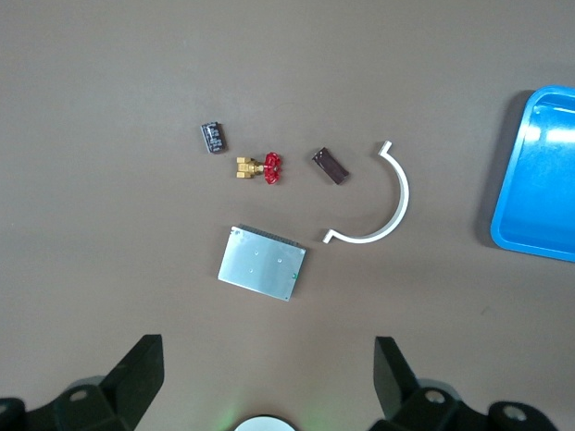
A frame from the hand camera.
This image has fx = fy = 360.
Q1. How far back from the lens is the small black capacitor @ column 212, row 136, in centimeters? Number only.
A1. 59.2

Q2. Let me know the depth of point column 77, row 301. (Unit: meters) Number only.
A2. 0.685

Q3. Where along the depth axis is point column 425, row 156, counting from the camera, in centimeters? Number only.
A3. 60.0

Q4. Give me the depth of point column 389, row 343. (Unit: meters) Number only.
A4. 0.139

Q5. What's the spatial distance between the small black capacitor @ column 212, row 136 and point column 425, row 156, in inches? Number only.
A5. 14.0

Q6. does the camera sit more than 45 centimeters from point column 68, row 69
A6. Yes

